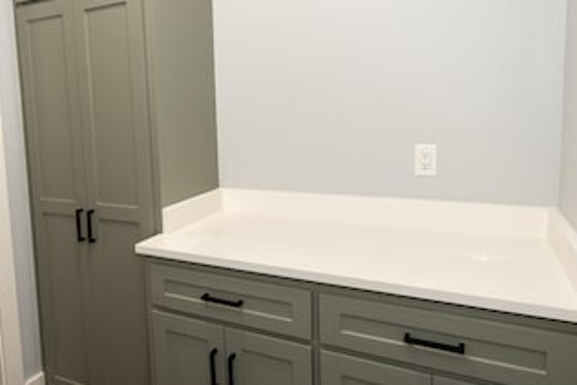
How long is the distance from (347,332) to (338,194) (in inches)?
27.8

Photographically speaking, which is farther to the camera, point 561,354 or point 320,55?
point 320,55

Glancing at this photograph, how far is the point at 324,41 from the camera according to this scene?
1917mm

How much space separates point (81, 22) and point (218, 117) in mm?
761

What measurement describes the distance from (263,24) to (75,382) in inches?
75.0

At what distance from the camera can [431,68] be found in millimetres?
1813

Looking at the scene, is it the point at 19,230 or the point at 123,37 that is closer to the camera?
the point at 123,37

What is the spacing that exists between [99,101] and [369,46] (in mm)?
1141

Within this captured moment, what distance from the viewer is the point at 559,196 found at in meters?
1.75

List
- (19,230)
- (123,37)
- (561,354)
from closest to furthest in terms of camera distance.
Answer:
(561,354) < (123,37) < (19,230)

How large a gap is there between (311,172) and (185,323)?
2.77 feet

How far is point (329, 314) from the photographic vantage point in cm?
144

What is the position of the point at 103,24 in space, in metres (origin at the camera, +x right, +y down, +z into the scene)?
(-0.77, -0.69, 1.67)

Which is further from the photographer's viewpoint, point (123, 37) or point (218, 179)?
point (218, 179)

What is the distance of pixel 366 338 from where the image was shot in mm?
1423

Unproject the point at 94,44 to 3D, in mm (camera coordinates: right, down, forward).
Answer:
(-823, -623, 1697)

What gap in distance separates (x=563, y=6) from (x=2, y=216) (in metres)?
2.34

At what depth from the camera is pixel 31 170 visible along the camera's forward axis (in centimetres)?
194

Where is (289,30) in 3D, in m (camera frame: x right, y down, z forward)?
(-0.02, -0.72, 1.95)

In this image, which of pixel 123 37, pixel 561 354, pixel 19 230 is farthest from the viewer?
pixel 19 230

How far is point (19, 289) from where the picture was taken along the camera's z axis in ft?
6.48

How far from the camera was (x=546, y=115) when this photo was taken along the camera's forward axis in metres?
1.73

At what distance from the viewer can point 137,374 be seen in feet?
6.25
